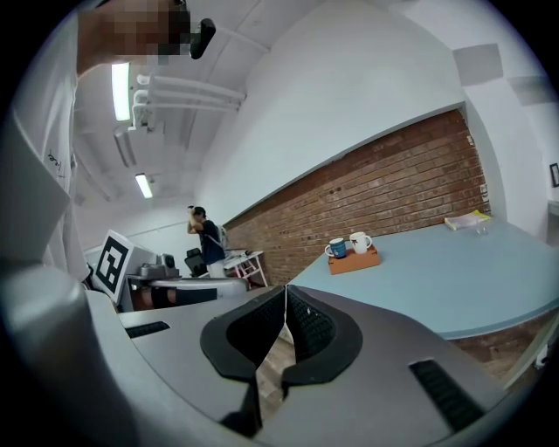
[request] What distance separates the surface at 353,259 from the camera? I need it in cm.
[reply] Maybe 57 centimetres.
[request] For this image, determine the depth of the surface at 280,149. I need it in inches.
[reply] Approximately 45 inches.
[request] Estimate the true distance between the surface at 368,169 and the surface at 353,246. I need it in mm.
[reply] Best guess: 603 millimetres.
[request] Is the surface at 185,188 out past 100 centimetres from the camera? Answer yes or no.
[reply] Yes
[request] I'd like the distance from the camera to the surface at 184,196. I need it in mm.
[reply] 3444 millimetres, roughly.
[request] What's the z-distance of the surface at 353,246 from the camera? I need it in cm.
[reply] The surface at 353,246 sits about 59 centimetres away.
